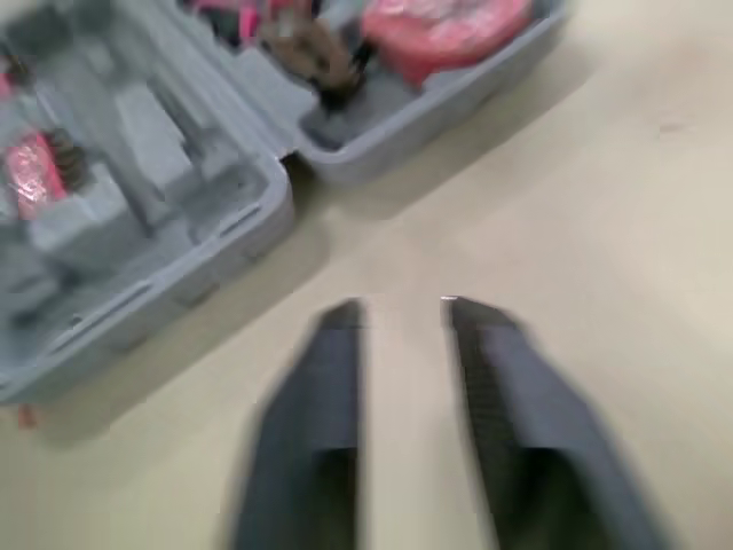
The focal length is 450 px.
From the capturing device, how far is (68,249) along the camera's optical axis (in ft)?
0.506

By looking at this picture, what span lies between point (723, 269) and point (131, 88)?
23.2 centimetres

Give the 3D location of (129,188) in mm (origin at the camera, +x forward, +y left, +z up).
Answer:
(171, 91, 33)

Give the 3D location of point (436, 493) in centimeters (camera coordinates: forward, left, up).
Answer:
(11.6, -1.8, -5.7)

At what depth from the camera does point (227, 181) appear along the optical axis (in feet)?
0.536

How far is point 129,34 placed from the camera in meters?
0.213

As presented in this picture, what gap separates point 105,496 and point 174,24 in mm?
198

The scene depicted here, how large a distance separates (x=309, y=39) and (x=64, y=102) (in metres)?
0.118

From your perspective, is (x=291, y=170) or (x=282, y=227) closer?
(x=282, y=227)

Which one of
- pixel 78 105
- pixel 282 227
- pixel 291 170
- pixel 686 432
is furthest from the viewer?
pixel 78 105

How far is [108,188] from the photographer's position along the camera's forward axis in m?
0.165

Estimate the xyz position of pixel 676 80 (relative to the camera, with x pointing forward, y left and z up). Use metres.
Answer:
(0.169, -0.119, 0.075)

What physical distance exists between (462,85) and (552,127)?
0.038m

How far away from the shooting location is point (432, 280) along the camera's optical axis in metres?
0.145

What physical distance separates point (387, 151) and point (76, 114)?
0.481 feet

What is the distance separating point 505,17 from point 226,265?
5.41 inches

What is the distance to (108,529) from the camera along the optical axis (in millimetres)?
123

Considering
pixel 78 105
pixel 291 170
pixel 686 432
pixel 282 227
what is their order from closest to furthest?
pixel 686 432 → pixel 282 227 → pixel 291 170 → pixel 78 105

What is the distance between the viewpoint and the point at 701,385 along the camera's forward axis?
122mm

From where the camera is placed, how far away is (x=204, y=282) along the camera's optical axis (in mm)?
144

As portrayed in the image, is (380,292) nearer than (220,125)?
Yes

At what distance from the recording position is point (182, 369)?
5.55 inches
